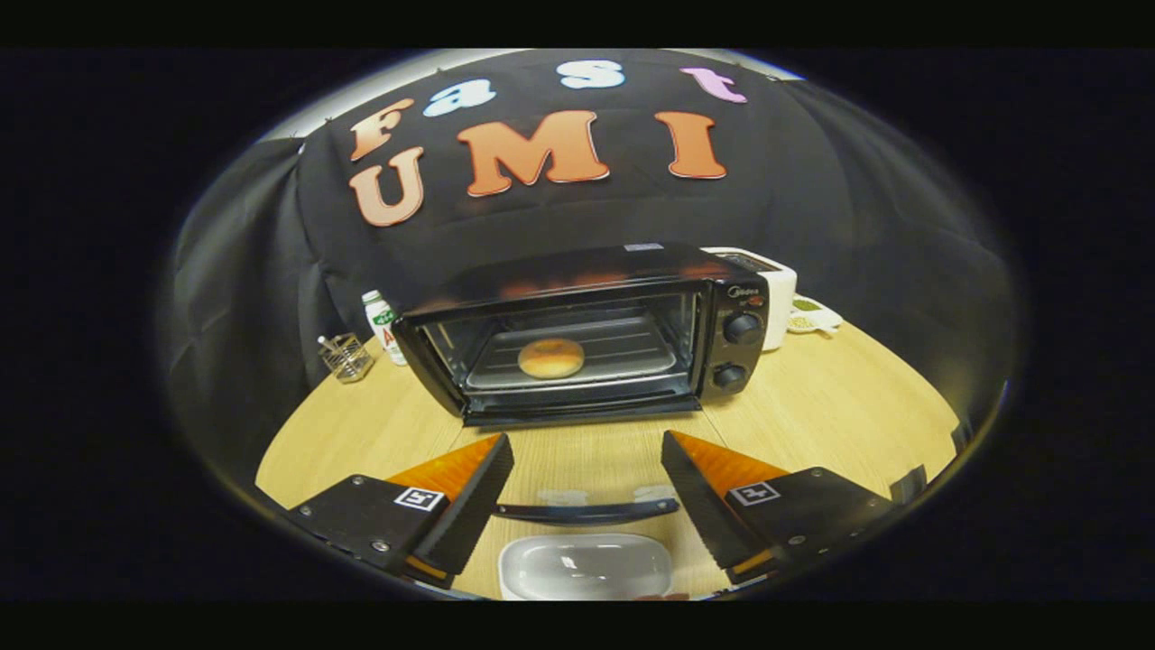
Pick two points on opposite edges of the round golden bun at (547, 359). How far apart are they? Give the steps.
True size ≈ 7.8 cm
Opposite edges: (518, 359), (584, 359)
Size in the image = 584 - 518 = 66 px
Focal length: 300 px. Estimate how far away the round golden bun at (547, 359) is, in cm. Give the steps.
Depth = focal length × true size / size in the image = 300 × 7.8 / 66 = 35.5 cm
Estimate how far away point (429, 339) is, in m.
0.285
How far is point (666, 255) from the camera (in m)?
0.346
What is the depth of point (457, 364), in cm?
33.6
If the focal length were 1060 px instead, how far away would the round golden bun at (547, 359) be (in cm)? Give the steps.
Depth = focal length × true size / size in the image = 1060 × 7.8 / 66 = 125.3 cm
